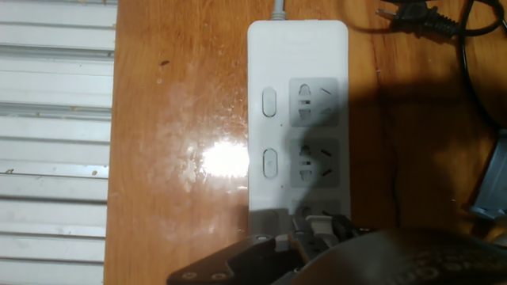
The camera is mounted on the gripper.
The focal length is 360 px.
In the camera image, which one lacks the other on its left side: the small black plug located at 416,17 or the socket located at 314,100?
the socket
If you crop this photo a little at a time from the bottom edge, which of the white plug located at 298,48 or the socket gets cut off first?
the socket
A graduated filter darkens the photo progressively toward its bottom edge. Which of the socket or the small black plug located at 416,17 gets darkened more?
the socket
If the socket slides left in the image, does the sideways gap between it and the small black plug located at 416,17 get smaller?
no
